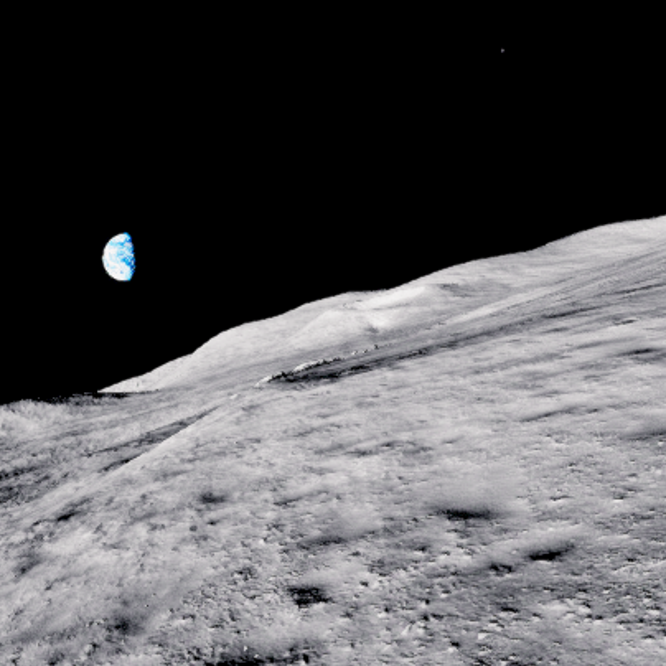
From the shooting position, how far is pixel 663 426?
20.6 ft

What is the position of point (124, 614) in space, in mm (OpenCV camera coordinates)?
(-2519, 3429, 6097)

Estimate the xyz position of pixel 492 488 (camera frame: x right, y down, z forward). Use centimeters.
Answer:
(188, 188, 615)

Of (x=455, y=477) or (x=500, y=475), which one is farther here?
(x=455, y=477)

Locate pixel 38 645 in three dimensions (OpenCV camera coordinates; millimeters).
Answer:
(-3502, 3750, 5961)

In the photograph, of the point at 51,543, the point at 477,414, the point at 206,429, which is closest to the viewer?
the point at 477,414

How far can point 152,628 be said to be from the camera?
5452mm

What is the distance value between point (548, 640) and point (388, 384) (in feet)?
36.5

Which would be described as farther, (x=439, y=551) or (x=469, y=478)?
(x=469, y=478)

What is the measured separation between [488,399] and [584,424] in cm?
281

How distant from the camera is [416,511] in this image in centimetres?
622

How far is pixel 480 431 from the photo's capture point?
27.8 ft

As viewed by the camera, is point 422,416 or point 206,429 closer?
point 422,416

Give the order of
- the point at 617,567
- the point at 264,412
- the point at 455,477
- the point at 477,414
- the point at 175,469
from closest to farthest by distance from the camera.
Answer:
the point at 617,567 < the point at 455,477 < the point at 477,414 < the point at 175,469 < the point at 264,412

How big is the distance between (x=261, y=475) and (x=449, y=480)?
4.74 meters

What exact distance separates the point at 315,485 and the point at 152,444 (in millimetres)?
55964

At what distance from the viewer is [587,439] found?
21.9 ft

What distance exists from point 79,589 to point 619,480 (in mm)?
7425

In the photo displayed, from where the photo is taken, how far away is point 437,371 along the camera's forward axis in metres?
13.8

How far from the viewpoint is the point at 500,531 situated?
5070 mm

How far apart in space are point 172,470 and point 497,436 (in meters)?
9.87

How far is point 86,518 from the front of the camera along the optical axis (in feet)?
43.0

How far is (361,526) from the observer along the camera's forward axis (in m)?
6.33
